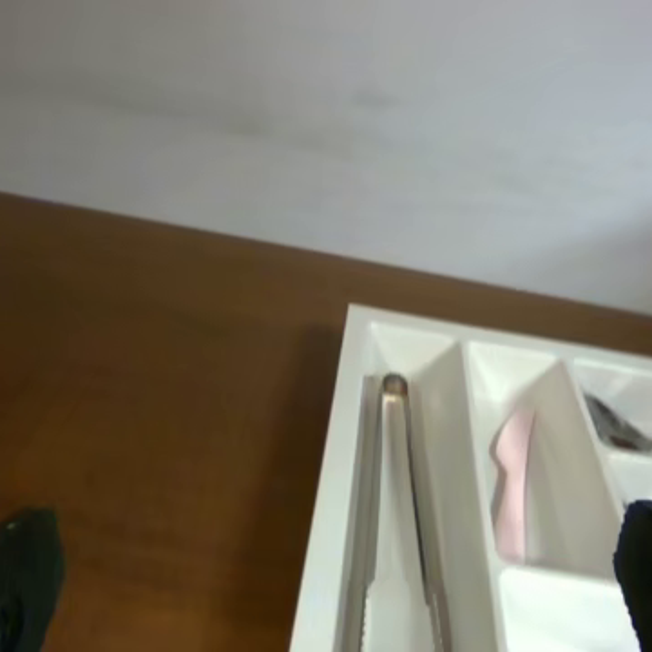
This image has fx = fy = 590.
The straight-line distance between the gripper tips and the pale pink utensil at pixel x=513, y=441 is 362 mm.
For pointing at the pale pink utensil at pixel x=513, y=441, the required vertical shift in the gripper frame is down.
